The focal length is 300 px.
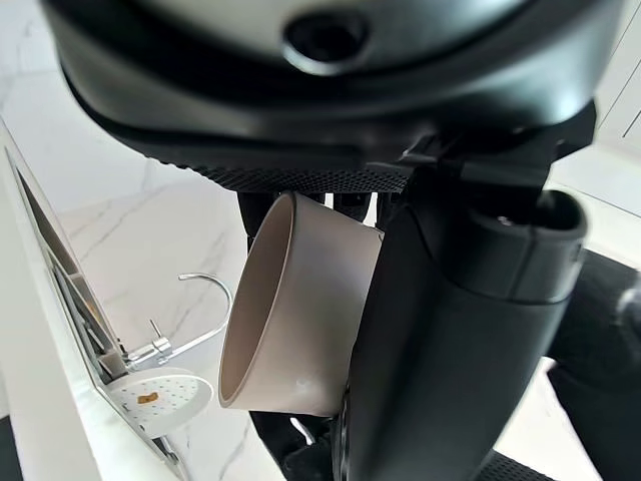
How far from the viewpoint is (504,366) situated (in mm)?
62

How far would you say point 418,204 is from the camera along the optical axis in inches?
2.45

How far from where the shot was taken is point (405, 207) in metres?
0.07

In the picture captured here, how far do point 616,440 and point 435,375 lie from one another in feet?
0.21

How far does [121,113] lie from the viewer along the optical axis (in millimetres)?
53

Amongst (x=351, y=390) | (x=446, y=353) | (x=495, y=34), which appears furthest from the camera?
(x=351, y=390)

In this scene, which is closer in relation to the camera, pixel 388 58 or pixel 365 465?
pixel 388 58

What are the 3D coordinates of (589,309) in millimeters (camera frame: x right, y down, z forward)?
(68, 15, 81)

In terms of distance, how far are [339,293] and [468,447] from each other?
0.166ft

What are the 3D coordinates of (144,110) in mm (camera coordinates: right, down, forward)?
(-32, -24, 52)

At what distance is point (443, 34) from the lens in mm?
43

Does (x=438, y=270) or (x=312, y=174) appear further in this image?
(x=312, y=174)

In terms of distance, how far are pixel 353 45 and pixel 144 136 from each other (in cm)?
4.1

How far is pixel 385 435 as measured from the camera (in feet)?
0.24

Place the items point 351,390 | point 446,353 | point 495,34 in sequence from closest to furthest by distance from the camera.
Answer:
point 495,34, point 446,353, point 351,390

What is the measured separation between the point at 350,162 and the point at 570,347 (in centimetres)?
8.0

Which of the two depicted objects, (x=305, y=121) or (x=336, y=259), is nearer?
(x=305, y=121)

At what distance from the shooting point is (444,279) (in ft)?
0.19

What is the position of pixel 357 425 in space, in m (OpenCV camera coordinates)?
(0.006, 0.047, 0.083)

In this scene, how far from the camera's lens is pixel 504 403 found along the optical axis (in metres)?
0.07

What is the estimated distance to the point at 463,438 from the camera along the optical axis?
0.07 meters

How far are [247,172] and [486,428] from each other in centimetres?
8.7
